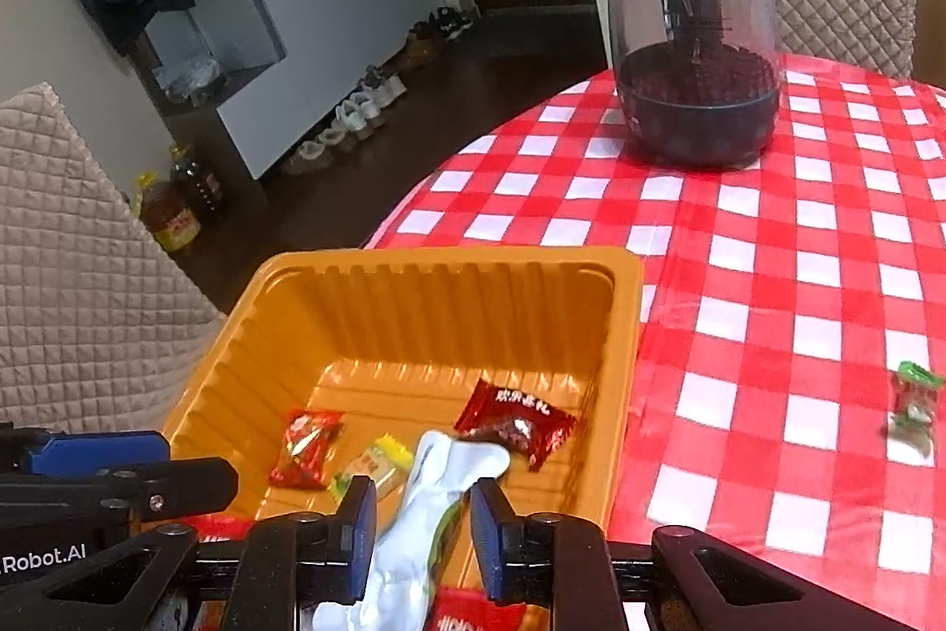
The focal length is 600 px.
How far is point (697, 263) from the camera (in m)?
0.330
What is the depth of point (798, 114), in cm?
40.4
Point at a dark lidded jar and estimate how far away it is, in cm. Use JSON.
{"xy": [695, 53], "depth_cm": 31.8}
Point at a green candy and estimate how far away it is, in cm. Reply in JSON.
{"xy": [916, 400], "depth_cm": 21.6}
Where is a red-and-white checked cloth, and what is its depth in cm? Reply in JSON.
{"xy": [822, 244], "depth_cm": 31.1}
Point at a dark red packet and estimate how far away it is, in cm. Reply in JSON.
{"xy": [516, 420], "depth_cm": 28.4}
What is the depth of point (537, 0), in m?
2.688
